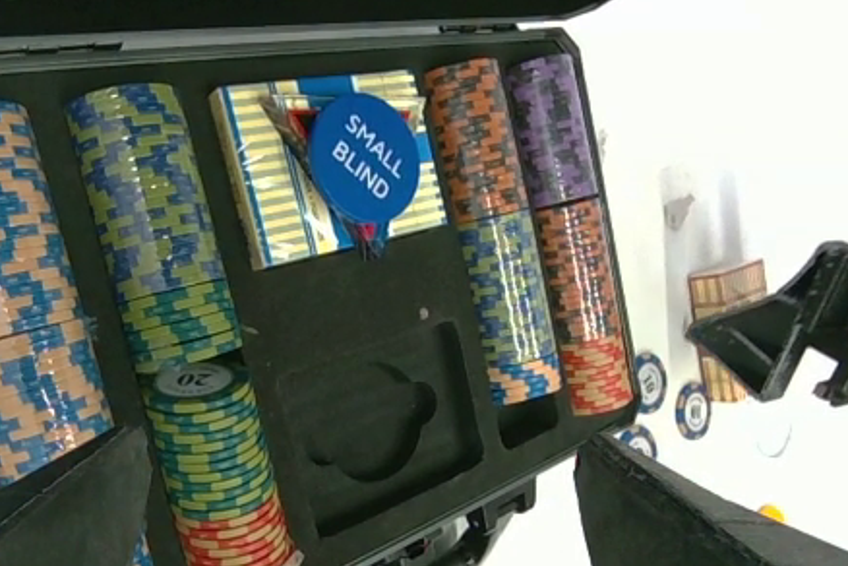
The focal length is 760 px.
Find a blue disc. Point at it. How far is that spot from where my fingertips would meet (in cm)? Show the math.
Where the fingertips would meet: at (357, 453), depth ≈ 14.9 cm
Blue disc: at (363, 142), depth ≈ 28.1 cm
Ahead = object depth - fingertip depth = 28.1 - 14.9 = 13.2 cm
Right of the fingertips ≈ 0.3 cm
Down from the fingertips ≈ -9.8 cm
Distance = √(ahead² + right² + down²) = √(13.2² + 0.3² + (-9.8)²) = 16.4 cm
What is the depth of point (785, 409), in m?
0.60
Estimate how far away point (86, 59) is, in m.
0.24
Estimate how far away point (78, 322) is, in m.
0.23
